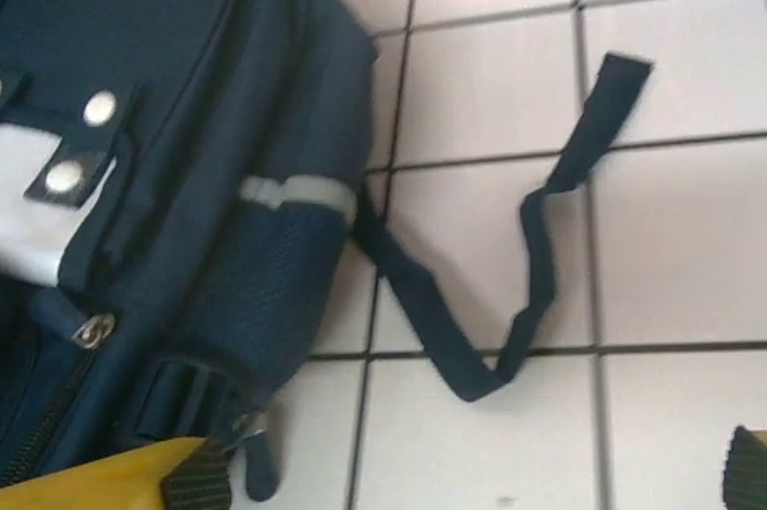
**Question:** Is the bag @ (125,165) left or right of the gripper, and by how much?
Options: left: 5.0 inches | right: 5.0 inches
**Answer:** left: 5.0 inches

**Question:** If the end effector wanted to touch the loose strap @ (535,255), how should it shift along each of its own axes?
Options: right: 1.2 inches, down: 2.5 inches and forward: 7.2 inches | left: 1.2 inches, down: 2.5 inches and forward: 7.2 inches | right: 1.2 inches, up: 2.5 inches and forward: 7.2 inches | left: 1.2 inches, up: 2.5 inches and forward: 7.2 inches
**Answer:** right: 1.2 inches, down: 2.5 inches and forward: 7.2 inches

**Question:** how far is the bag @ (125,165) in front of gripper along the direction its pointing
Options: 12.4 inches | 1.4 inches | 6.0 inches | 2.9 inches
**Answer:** 6.0 inches

